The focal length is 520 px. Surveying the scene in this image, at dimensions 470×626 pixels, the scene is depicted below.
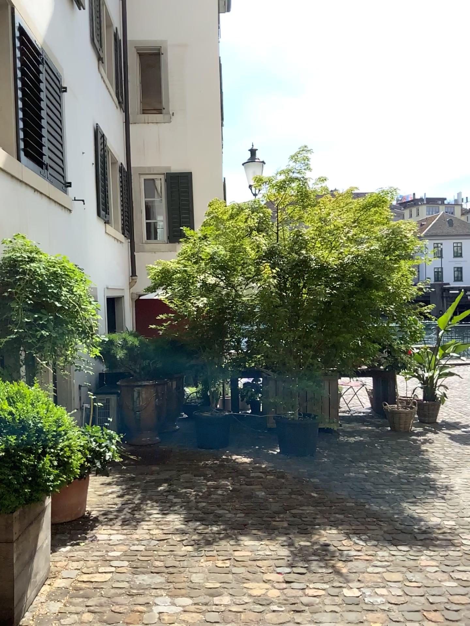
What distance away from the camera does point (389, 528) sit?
12.0ft

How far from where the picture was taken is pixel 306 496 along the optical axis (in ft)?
14.3

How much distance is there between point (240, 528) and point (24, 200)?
337 cm

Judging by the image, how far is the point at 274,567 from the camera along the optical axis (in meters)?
3.07

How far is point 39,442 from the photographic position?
2.55 meters

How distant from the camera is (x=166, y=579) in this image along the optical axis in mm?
2916

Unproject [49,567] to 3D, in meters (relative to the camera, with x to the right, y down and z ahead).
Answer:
(-1.07, 1.47, 2.99)

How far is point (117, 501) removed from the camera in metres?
4.22

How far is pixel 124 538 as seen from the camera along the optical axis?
137 inches

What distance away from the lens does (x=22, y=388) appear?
2699mm

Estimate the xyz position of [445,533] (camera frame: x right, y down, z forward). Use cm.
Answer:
(145, 154, 362)

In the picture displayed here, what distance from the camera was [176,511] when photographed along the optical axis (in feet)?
13.1

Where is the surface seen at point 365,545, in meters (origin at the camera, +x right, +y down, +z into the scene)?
(0.84, 1.52, 3.38)

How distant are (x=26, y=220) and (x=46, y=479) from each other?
291 centimetres
